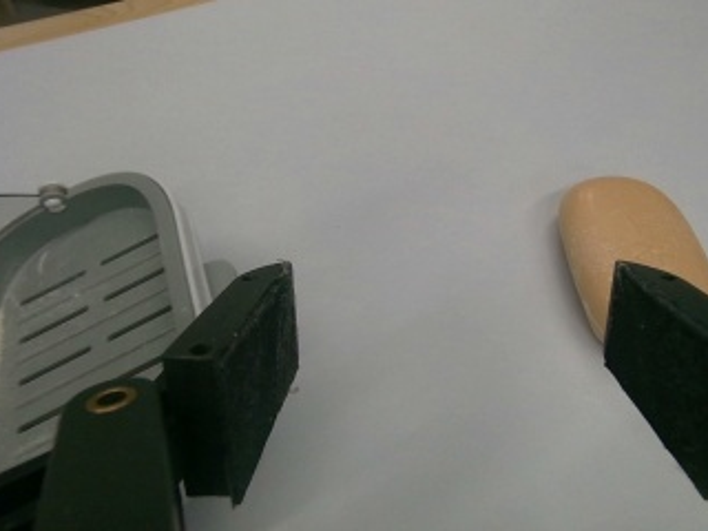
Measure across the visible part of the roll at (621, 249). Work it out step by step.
Real span ≈ 5.7 cm
Edges: (570, 268), (689, 226)
Span in pixels = √((689 - 570)² + (268 - 226)²) = 126 px
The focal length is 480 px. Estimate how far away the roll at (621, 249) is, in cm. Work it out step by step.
Distance from the camera = focal length · real span / span in pixels = 480 · 5.7 / 126 = 21.7 cm
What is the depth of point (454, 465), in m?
0.169
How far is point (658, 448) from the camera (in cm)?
17.4
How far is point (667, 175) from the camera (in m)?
0.254
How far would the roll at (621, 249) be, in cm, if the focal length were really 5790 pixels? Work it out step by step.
Distance from the camera = focal length · real span / span in pixels = 5790 · 5.7 / 126 = 261.9 cm
